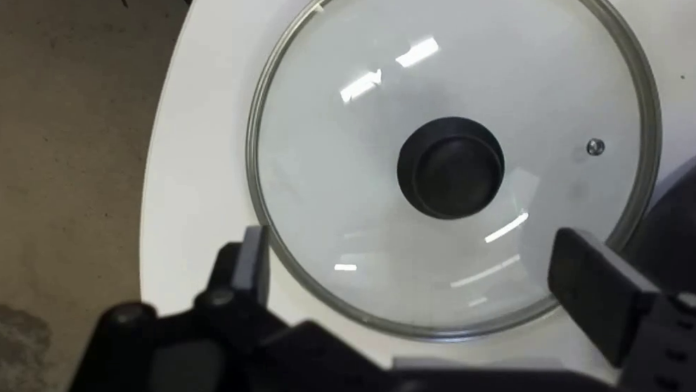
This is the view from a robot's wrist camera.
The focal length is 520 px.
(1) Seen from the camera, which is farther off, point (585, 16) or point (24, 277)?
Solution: point (24, 277)
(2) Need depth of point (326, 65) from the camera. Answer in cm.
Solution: 32.8 cm
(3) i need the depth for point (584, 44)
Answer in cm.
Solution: 31.8 cm
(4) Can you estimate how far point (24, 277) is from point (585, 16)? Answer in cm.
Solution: 133.5 cm
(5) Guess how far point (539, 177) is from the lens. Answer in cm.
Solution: 34.3 cm
